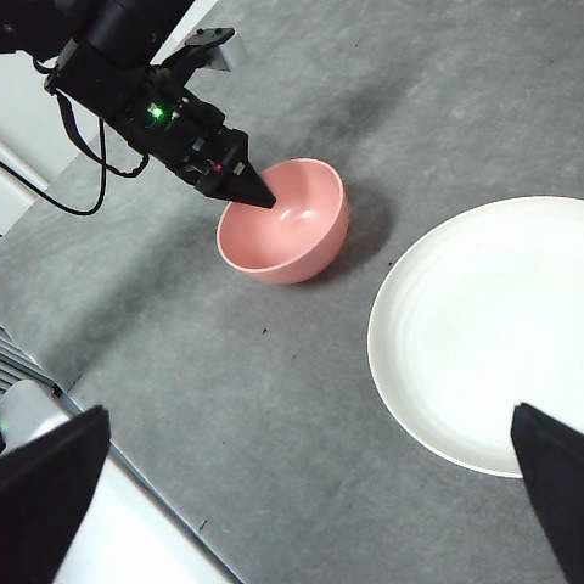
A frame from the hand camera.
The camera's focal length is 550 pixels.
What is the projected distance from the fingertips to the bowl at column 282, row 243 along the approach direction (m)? Roughly 0.393 meters.
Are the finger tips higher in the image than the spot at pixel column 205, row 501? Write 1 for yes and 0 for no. 1.
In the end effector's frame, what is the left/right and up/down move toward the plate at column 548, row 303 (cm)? Shift 16.0 centimeters right and 7.1 centimeters down.
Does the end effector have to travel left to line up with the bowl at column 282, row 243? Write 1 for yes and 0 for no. 1
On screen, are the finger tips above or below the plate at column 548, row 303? The finger tips appear below the plate at column 548, row 303 in the picture.
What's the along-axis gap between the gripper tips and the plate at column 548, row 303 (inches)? Around 9.4 inches to go.
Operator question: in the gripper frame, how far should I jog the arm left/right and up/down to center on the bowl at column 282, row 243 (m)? It's 0.026 meters left and 0.074 meters down in the gripper's frame.
